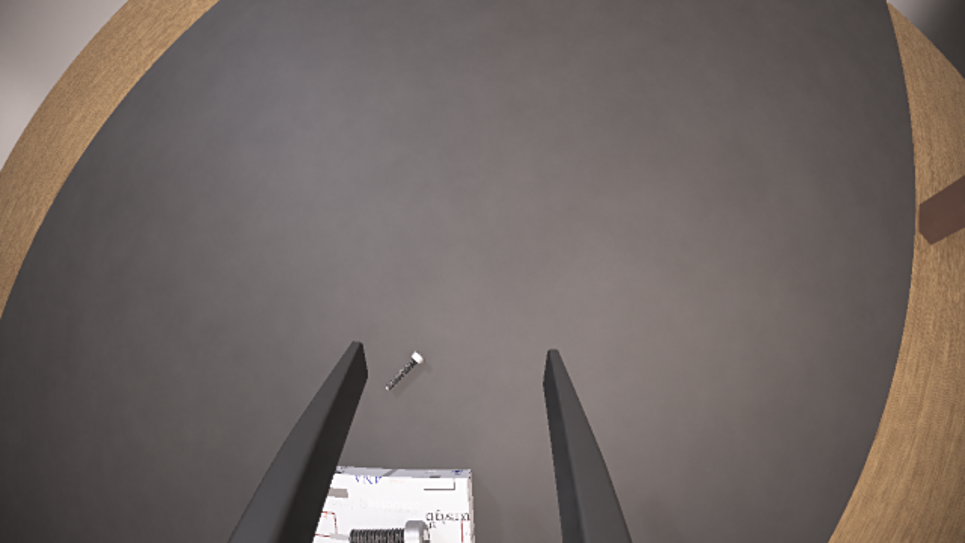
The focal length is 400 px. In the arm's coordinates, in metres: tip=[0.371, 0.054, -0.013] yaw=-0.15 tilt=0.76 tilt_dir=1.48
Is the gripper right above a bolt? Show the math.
Bolt: pixel (406, 370)
Where the gripper would land, going straight down: (472, 373)
Gap right in the image ≈ -0.036 m
Gap up in the image ≈ 0.001 m
Image right, in the arm's axes = (cos(yaw), sin(yaw)) = (cos(-0.15), sin(-0.15)) = (0.989, -0.149)
Image up, in the arm's axes = (-sin(yaw), cos(yaw)) = (0.149, 0.989)
Move = gap right · image right + gap up · image up = -0.036 · (0.989, -0.149) + 0.001 · (0.149, 0.989) = (-0.035, 0.006) m
Target = tip + move = (0.371, 0.054) + (-0.035, 0.006) = (0.336, 0.060) m
Distance to move = √((-0.035)² + 0.006²) = 0.036 m
Lined up (within 0.02 m)? 0.036 ≥ 0.02, so no
